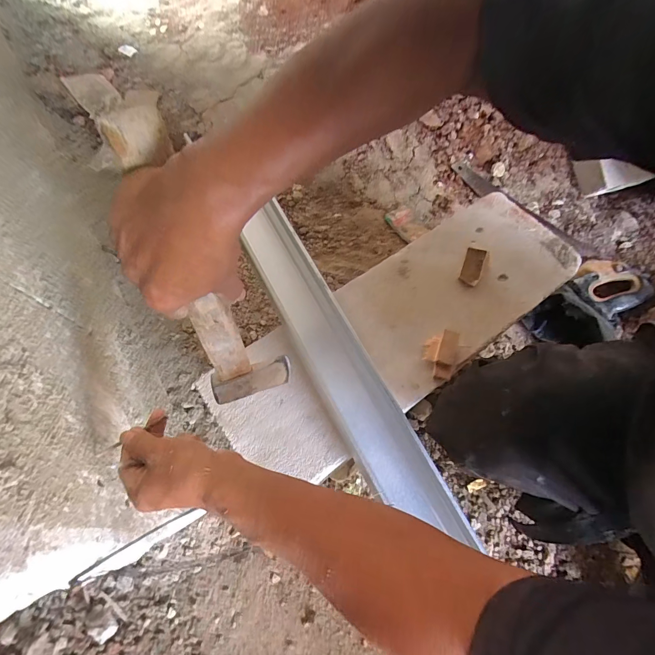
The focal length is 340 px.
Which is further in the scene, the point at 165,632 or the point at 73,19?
the point at 73,19

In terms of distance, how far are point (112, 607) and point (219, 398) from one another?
0.434m

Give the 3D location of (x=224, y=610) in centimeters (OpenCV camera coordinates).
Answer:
(-15.8, 43.2, 52.2)

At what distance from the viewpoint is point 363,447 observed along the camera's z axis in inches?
16.81

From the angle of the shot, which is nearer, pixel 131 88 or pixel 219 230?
pixel 219 230

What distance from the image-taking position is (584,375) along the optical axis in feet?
1.119

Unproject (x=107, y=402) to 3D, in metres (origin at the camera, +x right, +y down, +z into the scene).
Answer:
(-0.263, 0.089, 0.407)

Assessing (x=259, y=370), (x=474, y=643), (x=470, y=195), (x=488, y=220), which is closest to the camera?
(x=474, y=643)

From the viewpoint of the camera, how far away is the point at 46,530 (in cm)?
23.2

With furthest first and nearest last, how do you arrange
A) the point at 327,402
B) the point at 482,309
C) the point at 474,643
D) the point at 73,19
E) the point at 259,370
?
the point at 73,19
the point at 482,309
the point at 327,402
the point at 259,370
the point at 474,643

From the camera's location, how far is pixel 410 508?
1.305 ft

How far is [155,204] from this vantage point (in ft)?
0.656

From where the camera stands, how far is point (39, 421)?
11.11 inches

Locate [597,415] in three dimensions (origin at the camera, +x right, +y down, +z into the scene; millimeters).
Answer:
(246, 81, 311)

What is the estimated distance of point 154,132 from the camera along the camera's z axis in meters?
0.215

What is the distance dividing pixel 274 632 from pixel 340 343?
45.9cm

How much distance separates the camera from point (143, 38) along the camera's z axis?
46.35 inches

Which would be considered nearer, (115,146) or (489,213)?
(115,146)

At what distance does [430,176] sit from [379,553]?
2.735ft

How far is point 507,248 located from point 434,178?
38.0 centimetres

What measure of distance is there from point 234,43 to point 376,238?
83.2 cm

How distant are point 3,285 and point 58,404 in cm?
13.4

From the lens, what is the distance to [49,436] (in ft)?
0.930
